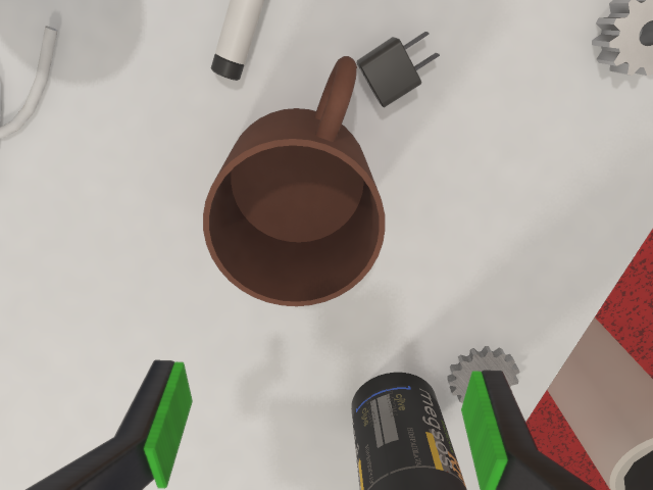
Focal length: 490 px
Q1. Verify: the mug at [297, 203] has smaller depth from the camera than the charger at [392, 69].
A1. nope

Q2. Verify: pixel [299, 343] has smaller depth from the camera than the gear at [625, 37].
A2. nope

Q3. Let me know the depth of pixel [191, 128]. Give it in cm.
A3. Estimated at 29.1 centimetres.

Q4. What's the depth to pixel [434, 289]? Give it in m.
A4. Depth: 0.345 metres.

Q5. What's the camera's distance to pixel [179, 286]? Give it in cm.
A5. Depth: 33.7 centimetres.

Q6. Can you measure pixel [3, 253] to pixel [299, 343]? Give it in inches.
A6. That's roughly 8.2 inches.

